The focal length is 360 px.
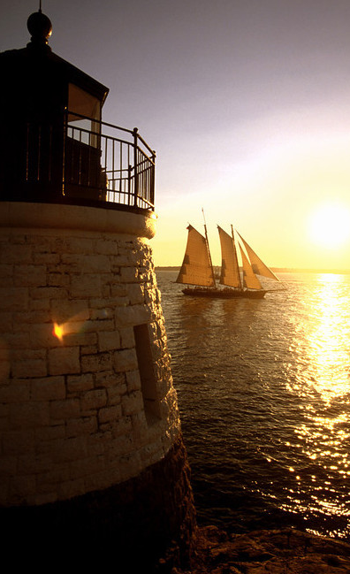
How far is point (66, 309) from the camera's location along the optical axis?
5.14 m

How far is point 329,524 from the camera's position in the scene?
9.96 meters

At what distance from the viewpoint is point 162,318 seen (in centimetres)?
729

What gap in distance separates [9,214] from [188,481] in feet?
19.7

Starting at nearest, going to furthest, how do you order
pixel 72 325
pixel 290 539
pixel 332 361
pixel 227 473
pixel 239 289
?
pixel 72 325
pixel 290 539
pixel 227 473
pixel 332 361
pixel 239 289

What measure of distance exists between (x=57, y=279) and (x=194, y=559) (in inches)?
240

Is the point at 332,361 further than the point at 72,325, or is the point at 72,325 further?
the point at 332,361

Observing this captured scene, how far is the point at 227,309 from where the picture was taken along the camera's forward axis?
198ft

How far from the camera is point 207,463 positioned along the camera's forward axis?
501 inches

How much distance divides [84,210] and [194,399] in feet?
50.2

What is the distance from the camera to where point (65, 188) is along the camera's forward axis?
6163mm

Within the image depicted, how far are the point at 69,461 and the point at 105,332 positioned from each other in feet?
6.02

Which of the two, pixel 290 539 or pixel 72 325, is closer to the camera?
pixel 72 325

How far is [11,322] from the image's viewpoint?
4917 mm

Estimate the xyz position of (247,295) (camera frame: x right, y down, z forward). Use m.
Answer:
(14.95, 1.85, 73.70)

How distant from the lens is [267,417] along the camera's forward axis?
16.8 m

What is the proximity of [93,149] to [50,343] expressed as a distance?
3.84 metres

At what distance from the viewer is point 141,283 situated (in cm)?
633

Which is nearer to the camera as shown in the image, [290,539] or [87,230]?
[87,230]

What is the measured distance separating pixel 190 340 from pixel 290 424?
18.7 m

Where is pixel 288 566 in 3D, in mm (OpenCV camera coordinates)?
(2338, 5751, 7243)

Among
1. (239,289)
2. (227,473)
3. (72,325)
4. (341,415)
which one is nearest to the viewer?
(72,325)

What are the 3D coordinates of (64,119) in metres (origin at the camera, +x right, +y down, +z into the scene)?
(-1.70, -2.58, 5.67)
